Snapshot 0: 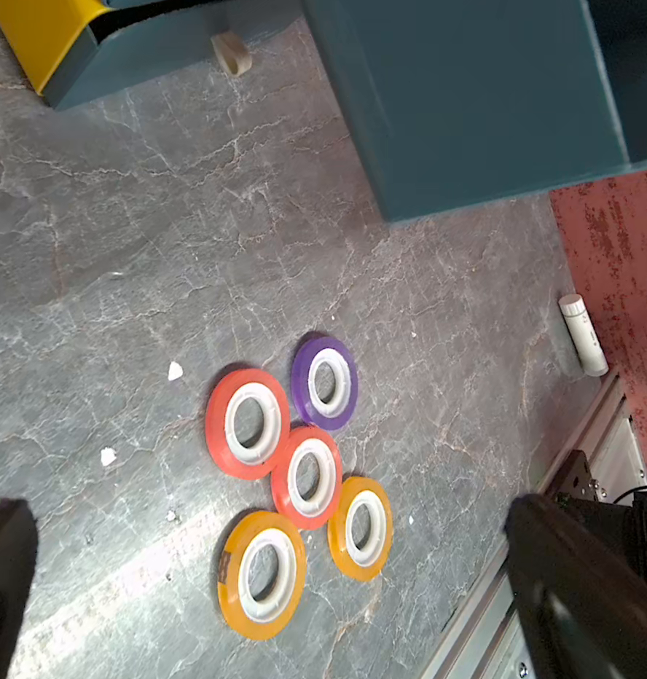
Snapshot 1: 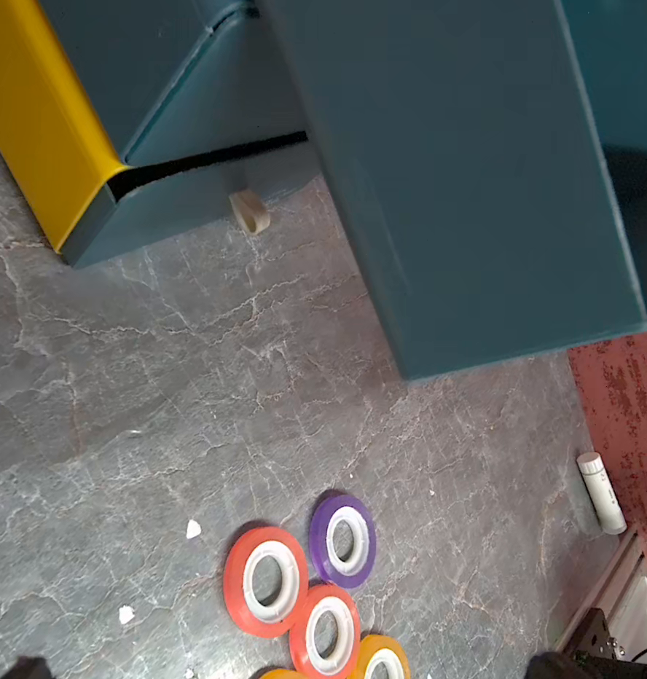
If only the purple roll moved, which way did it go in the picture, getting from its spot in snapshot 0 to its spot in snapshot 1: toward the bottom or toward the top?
Toward the bottom.
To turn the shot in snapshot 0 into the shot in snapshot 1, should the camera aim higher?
Yes.
